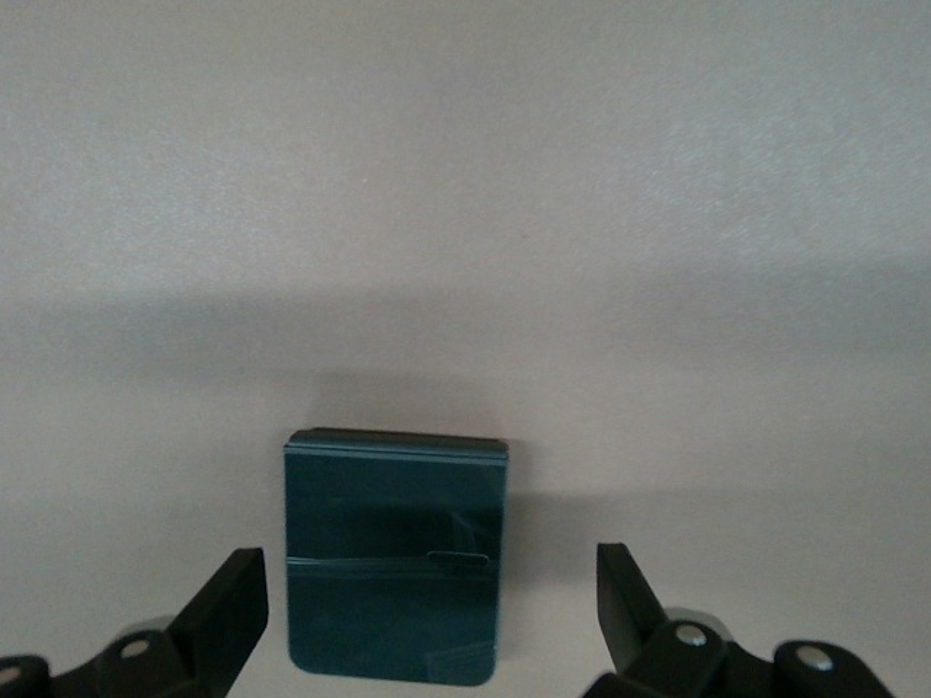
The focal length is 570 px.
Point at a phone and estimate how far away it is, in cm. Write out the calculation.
Location: (394, 559)
Endpoints: (285, 550), (501, 564)
Apparent size = sqrt((501 - 285)^2 + (564 - 550)^2) = 216 px
Real size: about 6.9 cm
Depth = focal length * real size / apparent size = 570 * 6.9 / 216 = 18.2 cm
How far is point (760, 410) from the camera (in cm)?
18.0
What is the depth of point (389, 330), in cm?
18.4
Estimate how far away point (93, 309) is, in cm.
18.9
